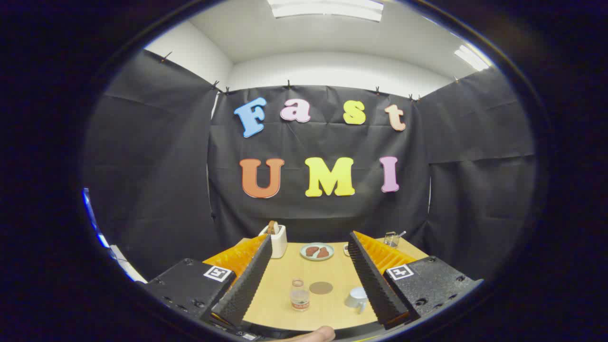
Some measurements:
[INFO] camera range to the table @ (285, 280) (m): 0.53
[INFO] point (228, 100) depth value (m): 1.03
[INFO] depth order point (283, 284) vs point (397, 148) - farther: point (397, 148)
